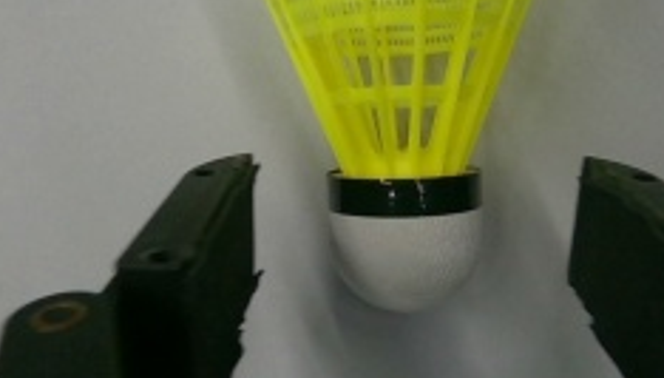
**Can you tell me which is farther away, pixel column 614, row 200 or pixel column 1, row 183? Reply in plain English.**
It's pixel column 1, row 183.

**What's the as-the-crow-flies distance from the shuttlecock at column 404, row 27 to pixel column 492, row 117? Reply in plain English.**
Just about 4.0 centimetres.

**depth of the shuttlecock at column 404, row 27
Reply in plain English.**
That's 8.8 centimetres.

